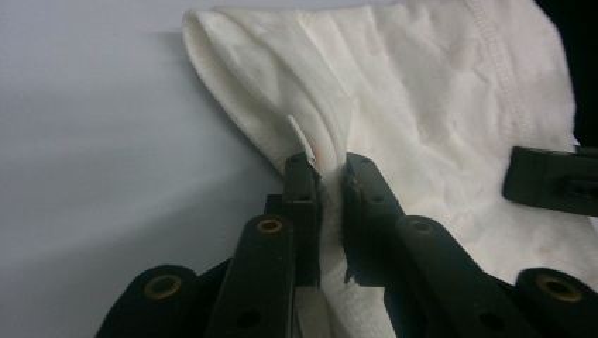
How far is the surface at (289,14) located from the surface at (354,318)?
~10.2 centimetres
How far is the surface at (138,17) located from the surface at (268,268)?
~11.0 centimetres
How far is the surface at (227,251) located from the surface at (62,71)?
~7.6 centimetres
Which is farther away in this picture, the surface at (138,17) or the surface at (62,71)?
the surface at (138,17)
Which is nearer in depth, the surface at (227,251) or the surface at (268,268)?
the surface at (268,268)
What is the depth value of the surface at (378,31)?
~12.9 centimetres
